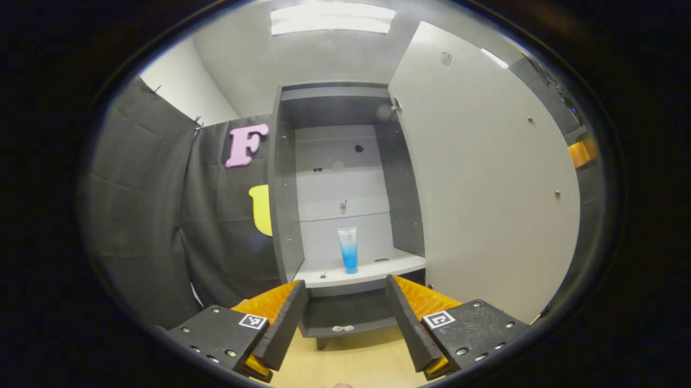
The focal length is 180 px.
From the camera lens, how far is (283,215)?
0.431 m

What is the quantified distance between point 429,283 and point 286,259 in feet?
1.221

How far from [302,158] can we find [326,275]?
53.7cm

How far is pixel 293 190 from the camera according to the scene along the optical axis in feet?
1.986

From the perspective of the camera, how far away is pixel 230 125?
0.981m

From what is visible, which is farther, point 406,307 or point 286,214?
point 286,214

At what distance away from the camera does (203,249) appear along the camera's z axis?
0.724 meters

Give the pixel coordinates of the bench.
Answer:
[350,361]

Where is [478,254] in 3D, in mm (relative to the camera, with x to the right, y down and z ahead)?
(231, 115, 214)

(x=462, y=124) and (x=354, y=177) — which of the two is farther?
(x=354, y=177)

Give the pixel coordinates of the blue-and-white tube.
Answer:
(347,250)

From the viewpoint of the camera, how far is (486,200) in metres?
0.204

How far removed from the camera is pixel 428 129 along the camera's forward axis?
0.336 meters

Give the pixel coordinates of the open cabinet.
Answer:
(286,216)

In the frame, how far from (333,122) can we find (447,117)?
1.811 feet

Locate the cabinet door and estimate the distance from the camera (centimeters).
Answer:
(486, 183), 20.3 centimeters

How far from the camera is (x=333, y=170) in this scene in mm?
715

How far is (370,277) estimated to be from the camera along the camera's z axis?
367 millimetres

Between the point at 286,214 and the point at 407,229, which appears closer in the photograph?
the point at 286,214

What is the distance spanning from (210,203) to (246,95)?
6.833 ft

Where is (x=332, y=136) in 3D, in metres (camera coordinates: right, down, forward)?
(-0.053, -0.314, 0.753)
